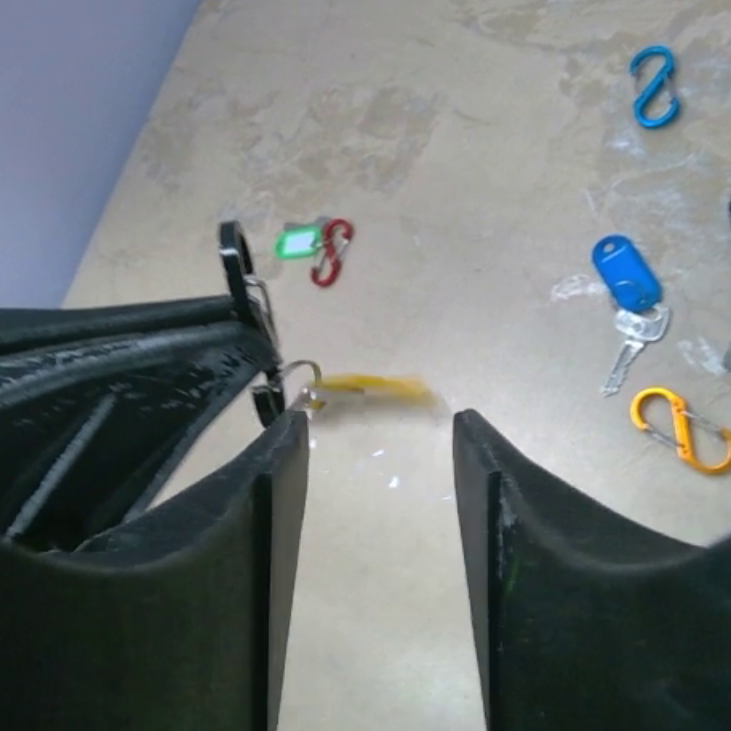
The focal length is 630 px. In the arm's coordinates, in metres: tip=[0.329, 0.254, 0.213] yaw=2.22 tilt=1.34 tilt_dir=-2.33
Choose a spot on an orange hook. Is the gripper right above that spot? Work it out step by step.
Orange hook: at (683, 429)
Where the gripper would land: (619, 517)
Gap right in the picture ≈ 0.036 m
Gap up in the picture ≈ 0.036 m
Picture right, in the arm's axes = (cos(yaw), sin(yaw)) = (cos(2.22), sin(2.22)) = (-0.605, 0.797)
Picture up, in the arm's axes = (-sin(yaw), cos(yaw)) = (-0.797, -0.605)
Move = gap right × picture right + gap up × picture up = 0.036 × (-0.605, 0.797) + 0.036 × (-0.797, -0.605) = (-0.050, 0.007) m
New position = tip + move = (0.329, 0.254) + (-0.050, 0.007) = (0.279, 0.261) m
Length of the move = √((-0.050)² + 0.007²) = 0.050 m
Lined up (within 0.02 m)? 0.050 ≥ 0.02, so no
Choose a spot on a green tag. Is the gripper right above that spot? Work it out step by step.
Green tag: at (296, 243)
Where the gripper would land: (619, 517)
Gap right in the picture ≈ -0.206 m
Gap up in the picture ≈ 0.219 m
Picture right, in the arm's axes = (cos(yaw), sin(yaw)) = (cos(2.22), sin(2.22)) = (-0.605, 0.797)
Picture up, in the arm's axes = (-sin(yaw), cos(yaw)) = (-0.797, -0.605)
Move = gap right × picture right + gap up × picture up = -0.206 × (-0.605, 0.797) + 0.219 × (-0.797, -0.605) = (-0.050, -0.297) m
New position = tip + move = (0.329, 0.254) + (-0.050, -0.297) = (0.279, -0.043) m
Length of the move = √((-0.050)² + (-0.297)²) = 0.301 m
Lined up (within 0.02 m)? 0.301 ≥ 0.02, so no
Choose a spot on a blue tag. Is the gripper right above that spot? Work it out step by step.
Blue tag: at (624, 271)
Where the gripper would land: (619, 517)
Gap right in the picture ≈ 0.022 m
Gap up in the picture ≈ 0.122 m
Picture right, in the arm's axes = (cos(yaw), sin(yaw)) = (cos(2.22), sin(2.22)) = (-0.605, 0.797)
Picture up, in the arm's axes = (-sin(yaw), cos(yaw)) = (-0.797, -0.605)
Move = gap right × picture right + gap up × picture up = 0.022 × (-0.605, 0.797) + 0.122 × (-0.797, -0.605) = (-0.111, -0.056) m
New position = tip + move = (0.329, 0.254) + (-0.111, -0.056) = (0.218, 0.198) m
Length of the move = √((-0.111)² + (-0.056)²) = 0.124 m
Lined up (within 0.02 m)? 0.124 ≥ 0.02, so no
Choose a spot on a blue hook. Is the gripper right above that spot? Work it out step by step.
Blue hook: at (651, 85)
Where the gripper would land: (619, 517)
Gap right in the picture ≈ 0.055 m
Gap up in the picture ≈ 0.227 m
Picture right, in the arm's axes = (cos(yaw), sin(yaw)) = (cos(2.22), sin(2.22)) = (-0.605, 0.797)
Picture up, in the arm's axes = (-sin(yaw), cos(yaw)) = (-0.797, -0.605)
Move = gap right × picture right + gap up × picture up = 0.055 × (-0.605, 0.797) + 0.227 × (-0.797, -0.605) = (-0.214, -0.093) m
New position = tip + move = (0.329, 0.254) + (-0.214, -0.093) = (0.115, 0.161) m
Length of the move = √((-0.214)² + (-0.093)²) = 0.233 m
Lined up (within 0.02 m)? 0.233 ≥ 0.02, so no
